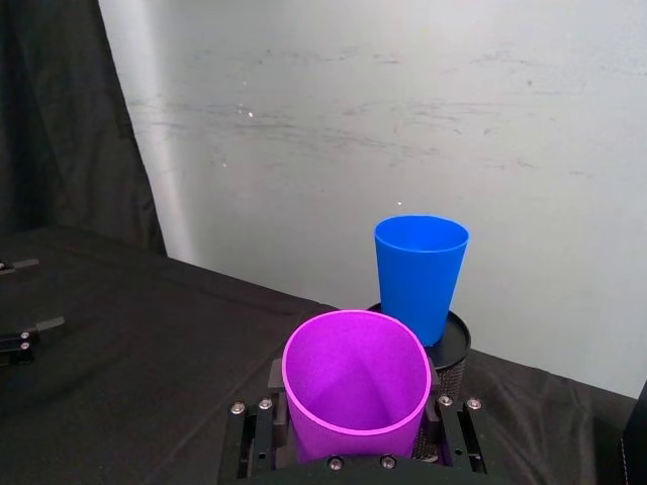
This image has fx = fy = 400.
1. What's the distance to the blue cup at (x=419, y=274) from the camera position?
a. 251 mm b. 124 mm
a
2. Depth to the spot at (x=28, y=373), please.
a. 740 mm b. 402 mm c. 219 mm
b
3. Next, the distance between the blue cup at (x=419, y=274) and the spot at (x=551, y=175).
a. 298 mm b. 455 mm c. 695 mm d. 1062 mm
b
